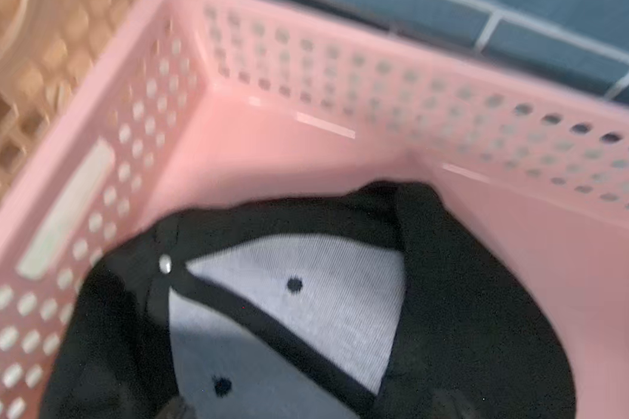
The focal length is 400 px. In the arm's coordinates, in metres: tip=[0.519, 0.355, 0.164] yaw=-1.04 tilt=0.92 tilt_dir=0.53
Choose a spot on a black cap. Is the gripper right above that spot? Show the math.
Black cap: pixel (469, 306)
Going straight down, the gripper lands at: (304, 400)
Gap right in the picture ≈ 0.088 m
Gap up in the picture ≈ 0.043 m
Picture right, in the arm's axes = (cos(yaw), sin(yaw)) = (cos(-1.04), sin(-1.04)) = (0.506, -0.862)
Picture up, in the arm's axes = (-sin(yaw), cos(yaw)) = (0.862, 0.506)
Move = gap right × picture right + gap up × picture up = 0.088 × (0.506, -0.862) + 0.043 × (0.862, 0.506) = (0.082, -0.054) m
Target = tip + move = (0.519, 0.355) + (0.082, -0.054) = (0.601, 0.301) m
Length of the move = √(0.082² + (-0.054)²) = 0.098 m
Lined up (within 0.02 m)? 0.098 ≥ 0.02, so no
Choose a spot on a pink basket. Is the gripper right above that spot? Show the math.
Pink basket: pixel (408, 100)
Going straight down, the gripper lands at: (304, 400)
Gap right in the picture ≈ 0.063 m
Gap up in the picture ≈ 0.155 m
Picture right, in the arm's axes = (cos(yaw), sin(yaw)) = (cos(-1.04), sin(-1.04)) = (0.506, -0.862)
Picture up, in the arm's axes = (-sin(yaw), cos(yaw)) = (0.862, 0.506)
Move = gap right × picture right + gap up × picture up = 0.063 × (0.506, -0.862) + 0.155 × (0.862, 0.506) = (0.165, 0.024) m
Target = tip + move = (0.519, 0.355) + (0.165, 0.024) = (0.684, 0.379) m
Length of the move = √(0.165² + 0.024²) = 0.167 m
Lined up (within 0.02 m)? 0.167 ≥ 0.02, so no
